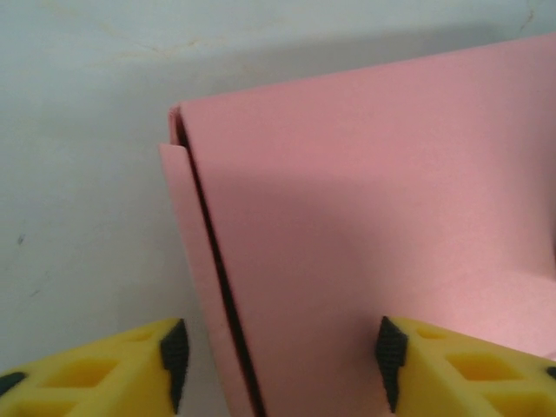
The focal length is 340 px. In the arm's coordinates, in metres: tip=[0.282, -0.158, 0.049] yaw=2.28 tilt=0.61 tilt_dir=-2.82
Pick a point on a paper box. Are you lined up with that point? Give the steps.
Paper box: pixel (365, 218)
Spot straight below the gripper: (283, 334)
Error right in the image ≈ 0.026 m
Error up in the image ≈ 0.032 m
Image right, in the arm's axes = (cos(yaw), sin(yaw)) = (cos(2.28), sin(2.28)) = (-0.651, 0.759)
Image up, in the arm's axes = (-sin(yaw), cos(yaw)) = (-0.759, -0.651)
Move = error right × image right + error up × image up = 0.026 × (-0.651, 0.759) + 0.032 × (-0.759, -0.651) = (-0.041, -0.001) m
Target = tip + move = (0.282, -0.158) + (-0.041, -0.001) = (0.241, -0.159) m
Distance to move = √((-0.041)² + (-0.001)²) = 0.041 m
Lined up (within 0.02 m)? 0.041 ≥ 0.02, so no
